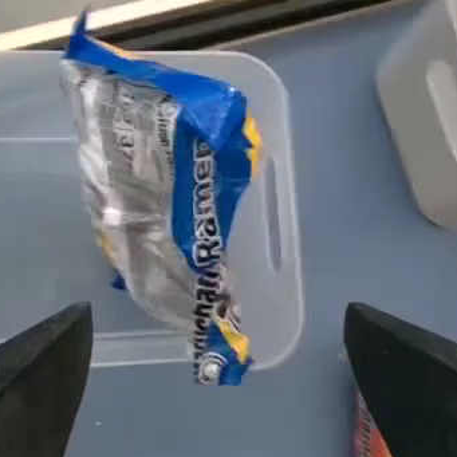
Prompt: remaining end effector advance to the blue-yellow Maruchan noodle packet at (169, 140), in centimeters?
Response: The blue-yellow Maruchan noodle packet at (169, 140) is 2.8cm ahead.

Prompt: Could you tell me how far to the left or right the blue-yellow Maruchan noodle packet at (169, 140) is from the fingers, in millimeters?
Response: Something like 13mm left.

